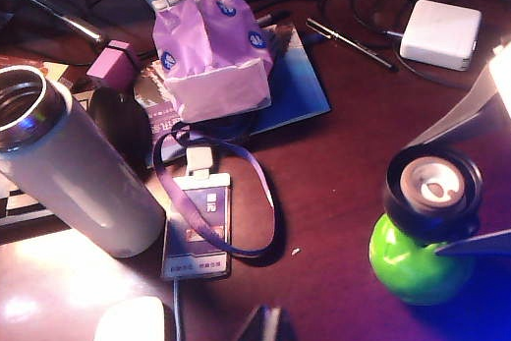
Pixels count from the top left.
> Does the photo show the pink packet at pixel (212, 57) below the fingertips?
No
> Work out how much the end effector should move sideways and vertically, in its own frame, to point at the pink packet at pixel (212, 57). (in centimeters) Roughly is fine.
Left 9 centimeters / down 6 centimeters
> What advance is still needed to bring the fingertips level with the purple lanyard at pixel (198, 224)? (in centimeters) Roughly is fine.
~26 centimeters
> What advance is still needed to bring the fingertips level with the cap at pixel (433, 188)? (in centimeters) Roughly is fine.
~18 centimeters
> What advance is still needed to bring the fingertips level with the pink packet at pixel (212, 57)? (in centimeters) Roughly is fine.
~35 centimeters
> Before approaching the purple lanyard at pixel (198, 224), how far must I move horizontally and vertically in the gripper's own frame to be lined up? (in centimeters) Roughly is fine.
Left 10 centimeters / down 20 centimeters
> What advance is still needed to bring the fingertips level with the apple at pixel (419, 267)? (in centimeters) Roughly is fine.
~18 centimeters
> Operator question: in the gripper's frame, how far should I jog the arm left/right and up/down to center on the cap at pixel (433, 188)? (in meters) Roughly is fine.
Right 0.09 meters / down 0.10 meters
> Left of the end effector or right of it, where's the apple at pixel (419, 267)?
Right
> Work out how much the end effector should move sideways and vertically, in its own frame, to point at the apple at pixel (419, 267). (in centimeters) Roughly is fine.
Right 8 centimeters / down 16 centimeters
